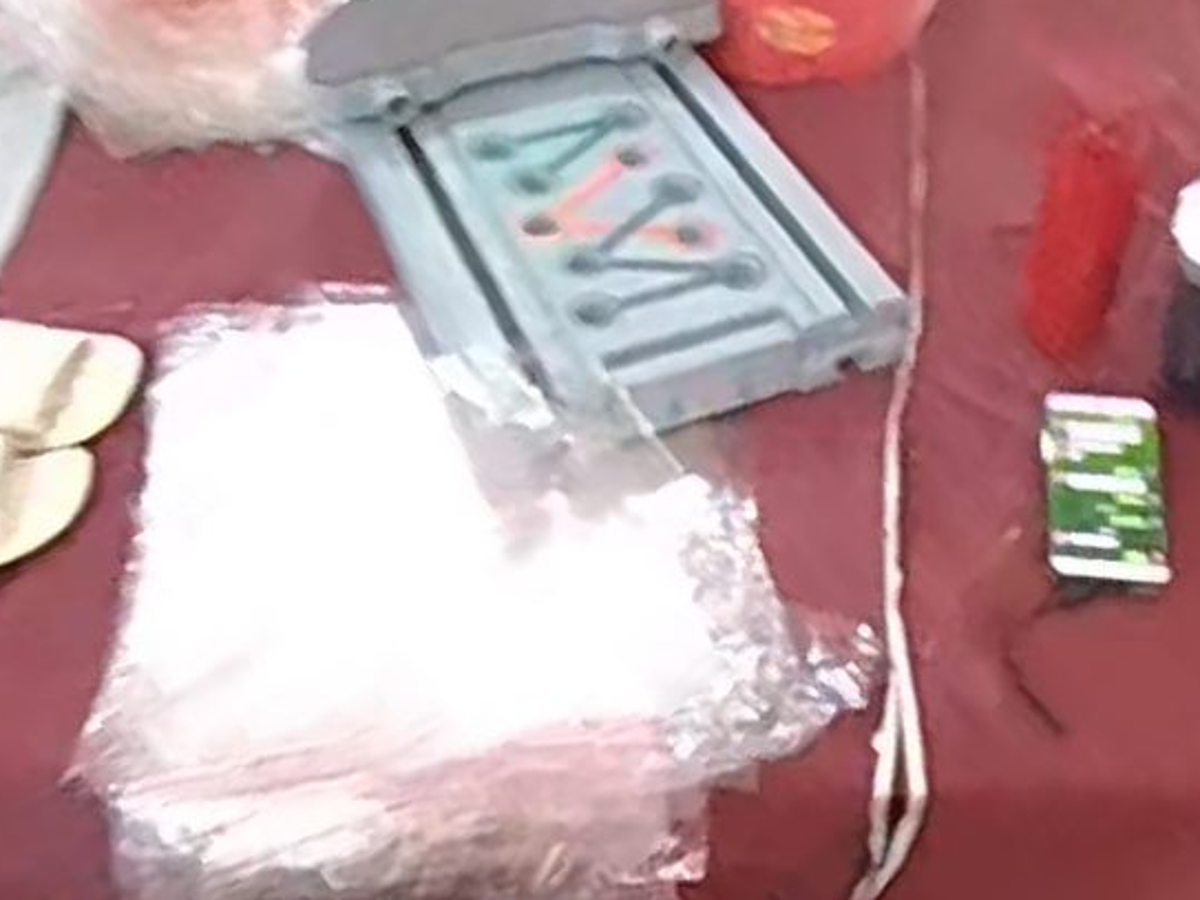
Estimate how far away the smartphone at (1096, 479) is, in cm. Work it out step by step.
Edge pixels: (1096, 394), (1110, 586)
Real size across the view ~ 12.7 cm
Size in pixels = sqrt((1110 - 1096)**2 + (586 - 394)**2) = 193 px
Focal length ~ 1570 px
Distance from the camera = focal length * real size / size in pixels = 1570 * 12.7 / 193 = 103.3 cm
